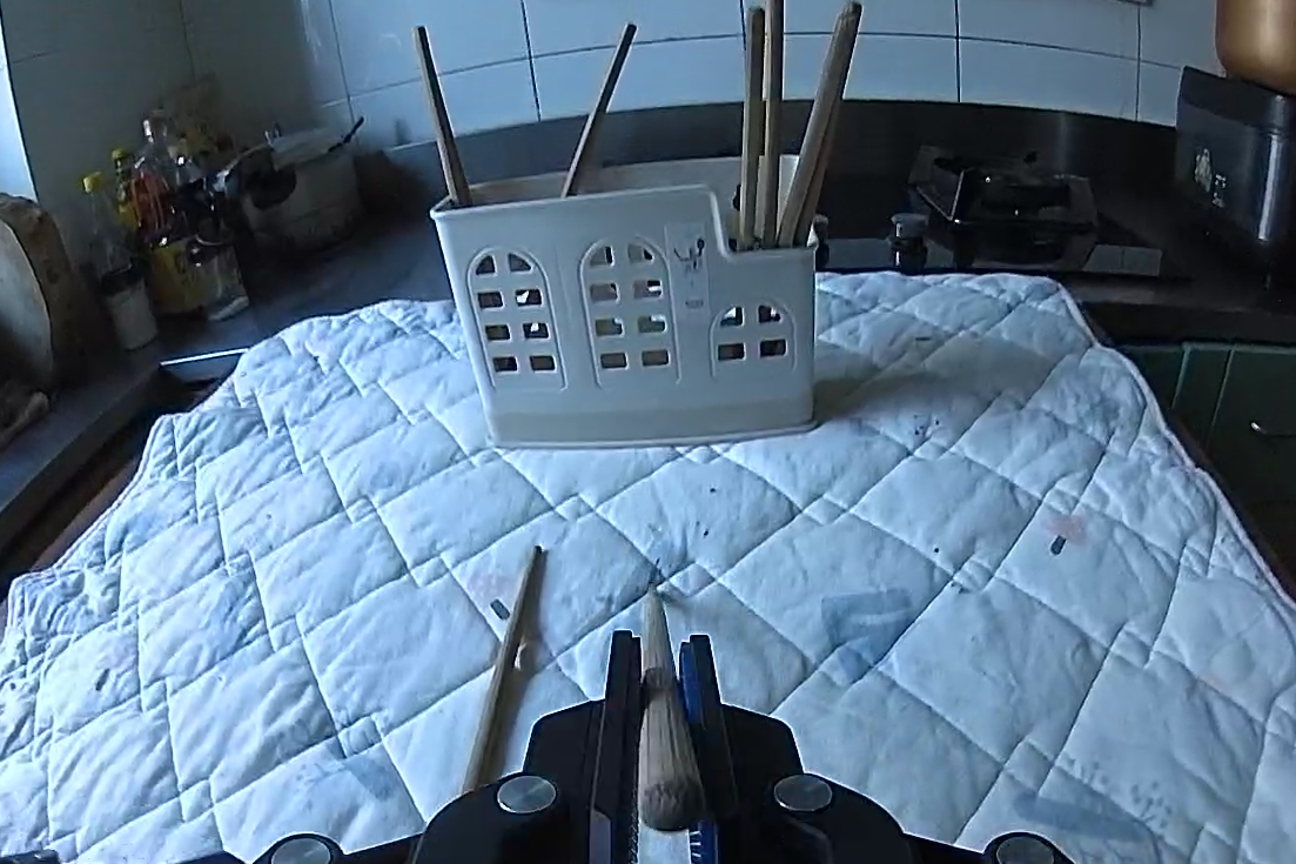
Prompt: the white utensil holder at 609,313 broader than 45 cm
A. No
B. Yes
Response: A

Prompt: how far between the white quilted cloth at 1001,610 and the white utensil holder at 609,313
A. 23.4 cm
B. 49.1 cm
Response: A

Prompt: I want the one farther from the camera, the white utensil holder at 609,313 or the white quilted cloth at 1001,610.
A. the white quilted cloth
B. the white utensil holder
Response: B

